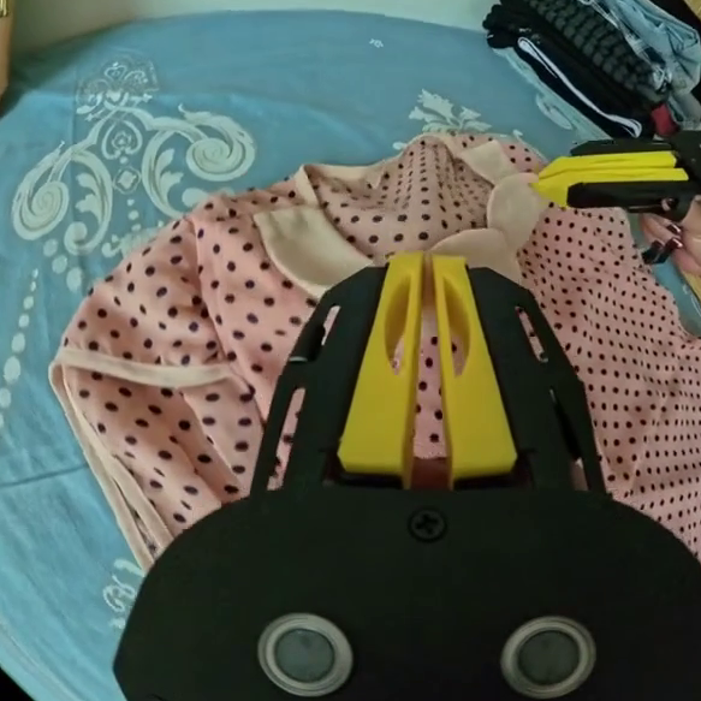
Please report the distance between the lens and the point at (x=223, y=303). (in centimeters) approx. 23.3 centimeters
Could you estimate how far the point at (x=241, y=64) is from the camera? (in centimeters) approx. 34.4 centimeters
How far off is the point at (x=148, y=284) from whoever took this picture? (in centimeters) approx. 22.5 centimeters
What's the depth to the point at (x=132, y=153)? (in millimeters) approx. 281 millimeters
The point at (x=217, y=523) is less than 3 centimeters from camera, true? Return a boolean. false
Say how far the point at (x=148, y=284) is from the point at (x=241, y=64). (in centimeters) approx. 35.1 centimeters
